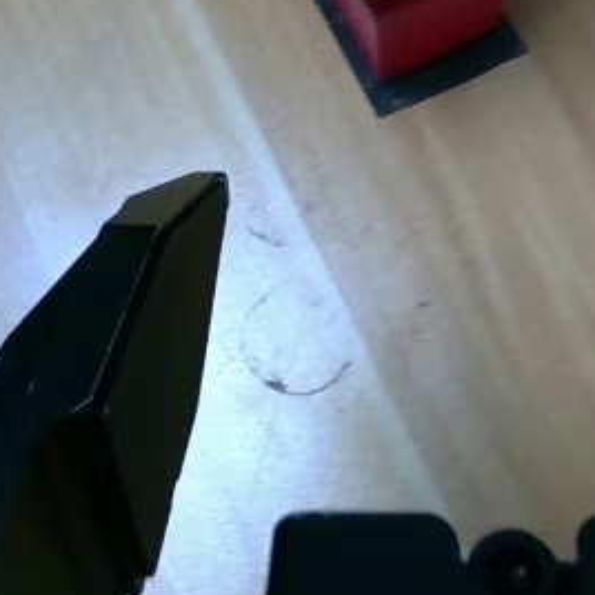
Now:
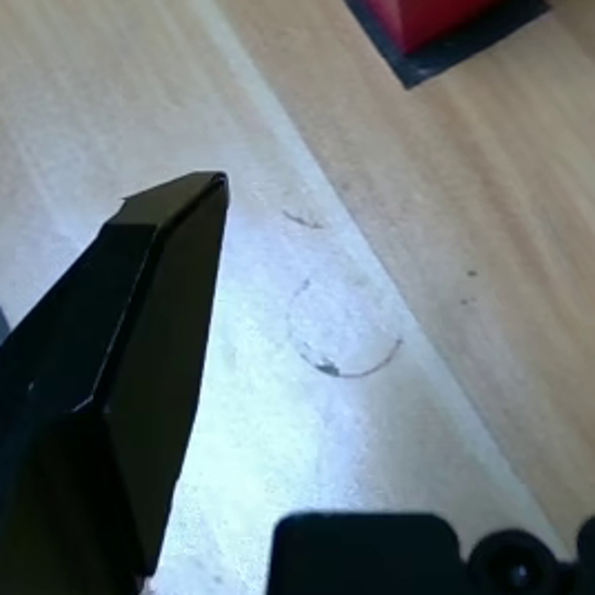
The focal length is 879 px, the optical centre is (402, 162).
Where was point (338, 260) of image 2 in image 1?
[296, 279]
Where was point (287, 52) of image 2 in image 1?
[266, 68]
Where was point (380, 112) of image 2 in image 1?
[351, 137]
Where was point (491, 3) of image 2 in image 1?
[469, 40]
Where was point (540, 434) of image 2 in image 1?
[472, 465]
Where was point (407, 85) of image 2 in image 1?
[380, 113]
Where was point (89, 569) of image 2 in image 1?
on the gripper
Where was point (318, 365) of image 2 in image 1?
[266, 380]
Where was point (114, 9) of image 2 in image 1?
[100, 8]
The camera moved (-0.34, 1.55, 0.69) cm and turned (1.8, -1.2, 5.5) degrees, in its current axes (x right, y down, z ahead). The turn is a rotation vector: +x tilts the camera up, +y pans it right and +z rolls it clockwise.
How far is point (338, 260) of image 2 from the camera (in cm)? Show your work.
In image 1: (296, 279)
Lens distortion: small
Corrected for the turn = (296, 279) rotated by (-1.8, 1.2, -5.5) degrees = (327, 316)
Parallax in y = 316 - 260 = 56 px
Pixels from centre = 316 - 162 = 154 px
Depth = (focal length * move down - pixels from centre * move ahead) / parallax = (879 * 1.55 - 154 * 0.69) / 56 = (1362.45 - 106.26) / 56 = 1256.19 / 56 = 22.4 cm
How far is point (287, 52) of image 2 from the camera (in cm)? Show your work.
In image 1: (266, 68)
Lens distortion: small
Corrected for the turn = (266, 68) rotated by (-1.8, 1.2, -5.5) degrees = (278, 109)
Parallax in y = 109 - 52 = 57 px
Pixels from centre = 109 - 162 = -53 px
Depth = (focal length * move down - pixels from centre * move ahead) / parallax = (879 * 1.55 - (-53) * 0.69) / 57 = (1362.45 - (-36.57)) / 57 = 1399.02 / 57 = 24.5 cm
